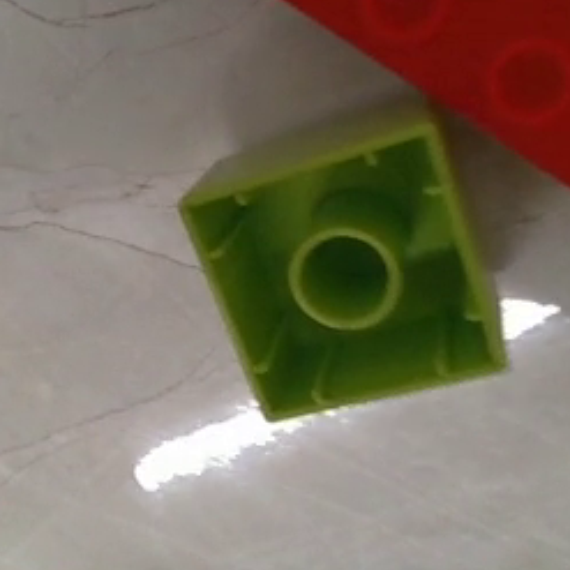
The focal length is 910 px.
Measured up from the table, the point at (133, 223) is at 0.0 cm.
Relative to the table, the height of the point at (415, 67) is 1.9 cm.
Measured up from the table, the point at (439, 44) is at 1.9 cm.
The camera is 12.2 cm above the table.
